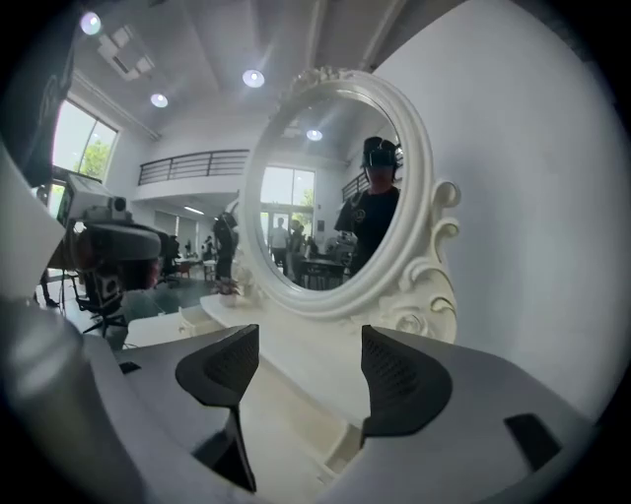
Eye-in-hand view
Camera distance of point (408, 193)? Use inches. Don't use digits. Eight inches.
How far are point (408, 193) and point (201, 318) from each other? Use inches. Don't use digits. Twenty-three inches.
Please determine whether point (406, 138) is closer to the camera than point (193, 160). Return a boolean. True
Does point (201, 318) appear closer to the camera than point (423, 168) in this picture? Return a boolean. False
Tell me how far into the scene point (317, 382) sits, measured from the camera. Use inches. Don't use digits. Eight inches.
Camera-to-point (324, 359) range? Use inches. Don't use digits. Ten inches.
